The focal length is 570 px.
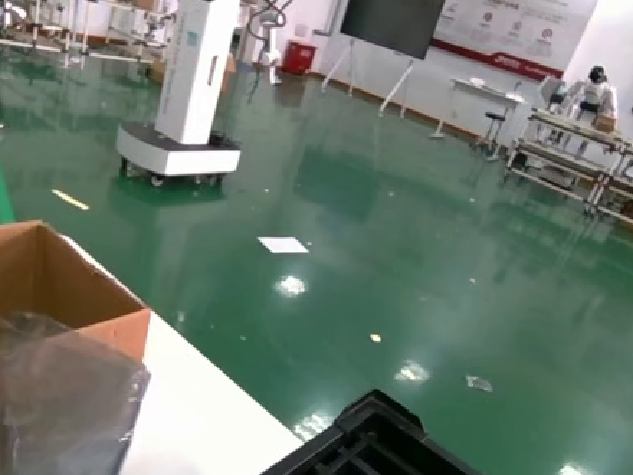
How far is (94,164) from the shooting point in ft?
11.329

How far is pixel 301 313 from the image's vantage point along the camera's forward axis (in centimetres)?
248.4

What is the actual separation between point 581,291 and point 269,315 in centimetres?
240.8

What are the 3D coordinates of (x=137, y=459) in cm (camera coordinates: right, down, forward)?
(-20.6, 25.6, 63.0)

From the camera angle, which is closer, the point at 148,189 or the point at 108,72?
the point at 148,189

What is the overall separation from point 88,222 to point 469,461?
2.011 metres

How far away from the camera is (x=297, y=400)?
1927mm

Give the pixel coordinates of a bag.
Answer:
[53,422]

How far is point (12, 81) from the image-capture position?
4.554m

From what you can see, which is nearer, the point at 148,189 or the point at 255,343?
the point at 255,343

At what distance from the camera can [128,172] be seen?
3.428 meters

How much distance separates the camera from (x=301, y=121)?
239.48 inches

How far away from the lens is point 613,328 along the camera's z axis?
3334 mm

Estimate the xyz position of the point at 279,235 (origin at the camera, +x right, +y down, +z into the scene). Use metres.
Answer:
(-0.210, -0.009, 3.218)

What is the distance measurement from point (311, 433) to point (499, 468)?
2.215 ft

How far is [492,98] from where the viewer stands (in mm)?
6703

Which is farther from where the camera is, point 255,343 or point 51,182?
point 51,182

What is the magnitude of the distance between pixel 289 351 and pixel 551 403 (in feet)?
3.756
